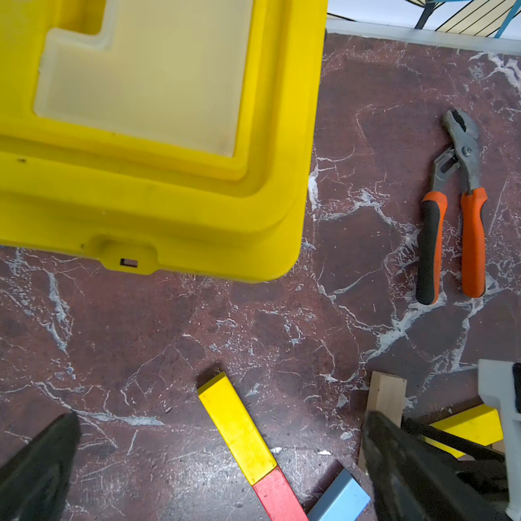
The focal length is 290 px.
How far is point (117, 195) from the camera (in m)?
0.096
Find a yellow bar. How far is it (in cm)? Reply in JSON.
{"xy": [218, 397], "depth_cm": 26.0}
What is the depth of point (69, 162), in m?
0.097
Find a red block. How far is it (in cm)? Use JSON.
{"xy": [273, 491], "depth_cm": 26.3}
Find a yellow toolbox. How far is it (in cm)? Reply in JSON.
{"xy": [152, 179], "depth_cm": 10.1}
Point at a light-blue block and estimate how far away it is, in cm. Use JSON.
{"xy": [343, 502], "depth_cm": 27.2}
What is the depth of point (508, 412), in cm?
19.0
